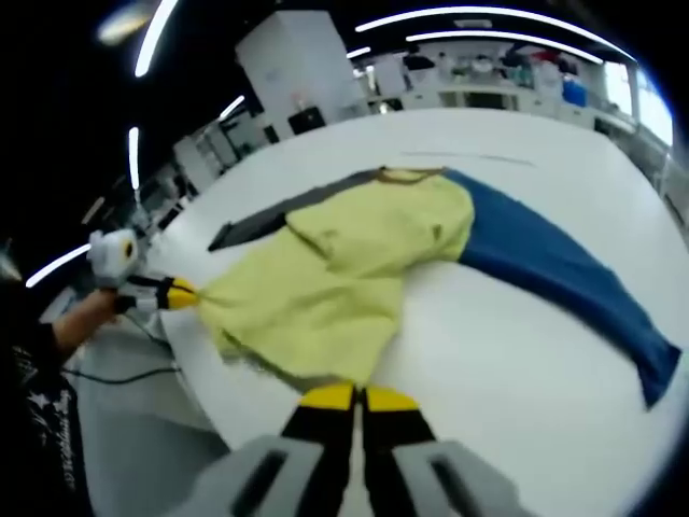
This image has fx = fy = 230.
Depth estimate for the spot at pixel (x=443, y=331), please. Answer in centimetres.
16.9 cm
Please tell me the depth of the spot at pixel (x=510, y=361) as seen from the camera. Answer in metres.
0.130 m
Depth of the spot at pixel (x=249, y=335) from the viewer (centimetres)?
21.5 cm
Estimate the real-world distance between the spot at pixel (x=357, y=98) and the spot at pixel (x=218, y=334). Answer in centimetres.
279.2 cm
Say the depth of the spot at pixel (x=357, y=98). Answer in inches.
79.1 in
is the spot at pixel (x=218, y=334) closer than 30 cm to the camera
Yes
